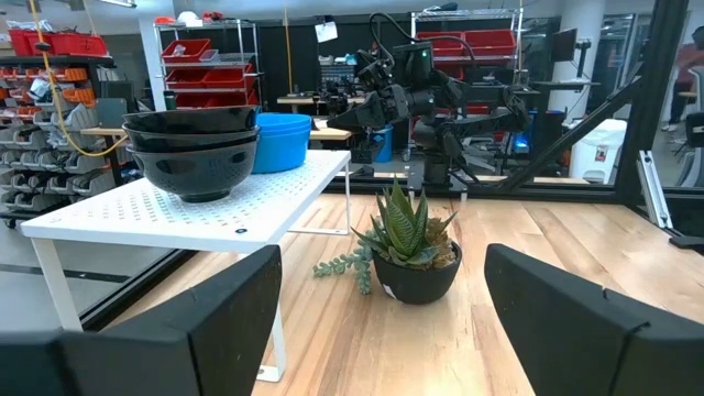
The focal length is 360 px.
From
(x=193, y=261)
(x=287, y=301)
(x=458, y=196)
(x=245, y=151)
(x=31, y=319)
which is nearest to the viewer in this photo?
(x=245, y=151)

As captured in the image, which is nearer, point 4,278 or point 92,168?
point 4,278

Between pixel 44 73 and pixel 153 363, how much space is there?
3252 millimetres

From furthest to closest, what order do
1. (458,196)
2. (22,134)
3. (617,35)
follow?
(617,35)
(22,134)
(458,196)

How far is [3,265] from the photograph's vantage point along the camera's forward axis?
8.061 feet

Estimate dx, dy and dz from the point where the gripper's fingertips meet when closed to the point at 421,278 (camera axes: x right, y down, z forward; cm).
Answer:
(6.1, 6.3, 27.1)

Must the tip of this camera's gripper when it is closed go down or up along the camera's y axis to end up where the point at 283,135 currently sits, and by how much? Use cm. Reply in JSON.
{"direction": "up", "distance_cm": 10.0}

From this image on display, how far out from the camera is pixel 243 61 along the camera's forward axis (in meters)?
4.361

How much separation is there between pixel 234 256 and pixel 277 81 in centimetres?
447.3

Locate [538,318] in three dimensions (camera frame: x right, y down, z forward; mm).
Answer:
(42, 27, 82)

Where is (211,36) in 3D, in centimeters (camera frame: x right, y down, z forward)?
(-182.7, -210.4, 450.8)

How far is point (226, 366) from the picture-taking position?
0.230 feet

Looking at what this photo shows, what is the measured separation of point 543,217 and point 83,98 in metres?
2.926

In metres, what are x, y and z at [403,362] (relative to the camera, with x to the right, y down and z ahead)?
(0.045, 0.151, 0.332)

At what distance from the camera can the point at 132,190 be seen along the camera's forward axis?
38.1cm

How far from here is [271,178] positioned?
423 millimetres

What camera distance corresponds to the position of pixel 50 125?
244.0cm

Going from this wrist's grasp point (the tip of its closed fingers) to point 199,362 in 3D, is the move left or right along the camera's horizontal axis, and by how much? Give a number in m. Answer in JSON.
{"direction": "left", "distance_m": 0.037}

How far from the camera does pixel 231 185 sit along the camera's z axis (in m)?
0.333

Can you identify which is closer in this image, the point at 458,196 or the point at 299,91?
the point at 458,196

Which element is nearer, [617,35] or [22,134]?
[22,134]

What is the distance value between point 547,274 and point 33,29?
11.258 feet

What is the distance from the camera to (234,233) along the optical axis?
27.0 cm

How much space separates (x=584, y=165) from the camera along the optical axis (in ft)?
11.684

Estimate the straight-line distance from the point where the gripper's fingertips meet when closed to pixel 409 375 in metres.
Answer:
0.253

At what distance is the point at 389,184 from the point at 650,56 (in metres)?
0.534

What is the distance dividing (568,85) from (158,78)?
16.016ft
